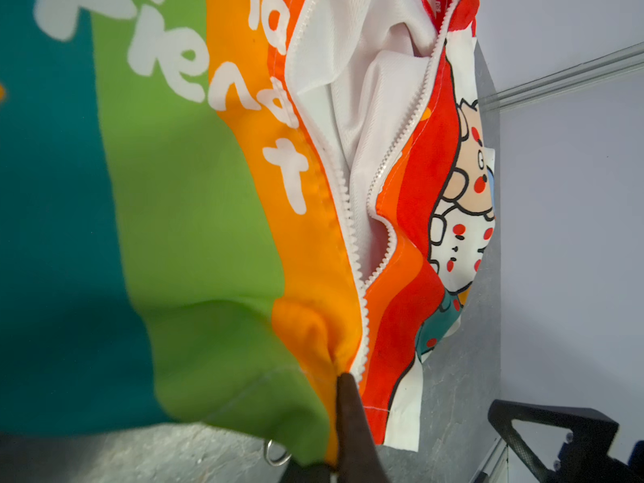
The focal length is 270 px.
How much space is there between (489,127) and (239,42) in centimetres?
61.3

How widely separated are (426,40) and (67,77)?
201mm

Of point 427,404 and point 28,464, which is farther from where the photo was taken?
point 427,404

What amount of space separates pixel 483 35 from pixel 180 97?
672mm

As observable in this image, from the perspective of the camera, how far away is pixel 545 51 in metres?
0.56

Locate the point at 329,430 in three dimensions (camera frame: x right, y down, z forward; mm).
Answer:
(2, 43, 66)

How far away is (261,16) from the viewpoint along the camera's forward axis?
122 millimetres

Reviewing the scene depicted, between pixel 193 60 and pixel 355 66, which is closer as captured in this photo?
pixel 193 60

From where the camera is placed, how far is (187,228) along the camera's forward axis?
0.296 ft

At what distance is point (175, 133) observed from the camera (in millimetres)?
93

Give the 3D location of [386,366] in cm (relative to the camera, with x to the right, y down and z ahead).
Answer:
(4.8, 8.5, 19.9)

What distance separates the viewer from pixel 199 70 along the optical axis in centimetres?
10.1

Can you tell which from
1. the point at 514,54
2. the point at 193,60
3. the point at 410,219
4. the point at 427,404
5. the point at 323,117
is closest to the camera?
the point at 193,60

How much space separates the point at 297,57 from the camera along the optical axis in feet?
0.47

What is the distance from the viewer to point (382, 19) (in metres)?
0.16

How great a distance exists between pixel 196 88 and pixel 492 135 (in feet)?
2.16

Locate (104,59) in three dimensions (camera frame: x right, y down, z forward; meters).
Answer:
(-0.063, -0.049, 0.079)

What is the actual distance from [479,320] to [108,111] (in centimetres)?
53.1

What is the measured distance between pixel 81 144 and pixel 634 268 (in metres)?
0.80

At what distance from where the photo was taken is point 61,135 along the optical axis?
7.5 centimetres

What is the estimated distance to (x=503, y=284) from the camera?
0.63 meters

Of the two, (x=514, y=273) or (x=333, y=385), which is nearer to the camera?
(x=333, y=385)

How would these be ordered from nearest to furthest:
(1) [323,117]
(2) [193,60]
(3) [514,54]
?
(2) [193,60] → (1) [323,117] → (3) [514,54]
